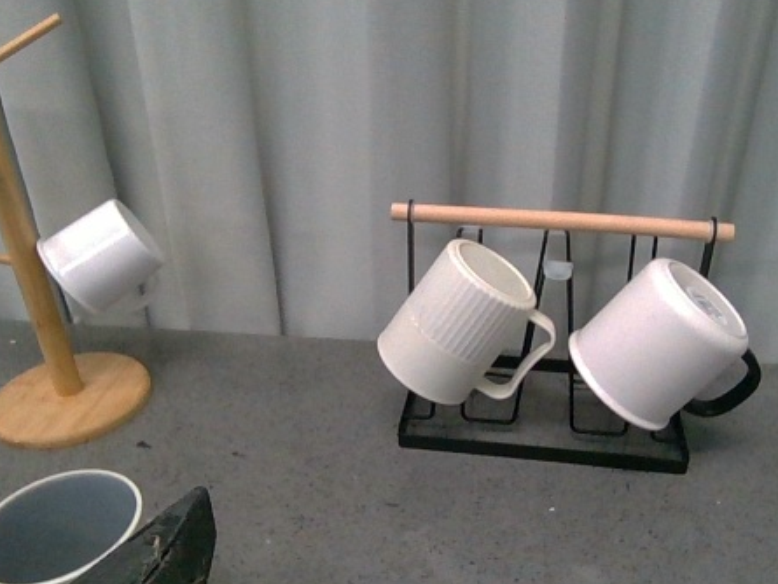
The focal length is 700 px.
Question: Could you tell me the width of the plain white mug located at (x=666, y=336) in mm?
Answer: Roughly 112 mm

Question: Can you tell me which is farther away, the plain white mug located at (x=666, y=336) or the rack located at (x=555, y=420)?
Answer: The rack

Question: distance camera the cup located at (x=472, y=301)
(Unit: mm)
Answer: Roughly 466 mm

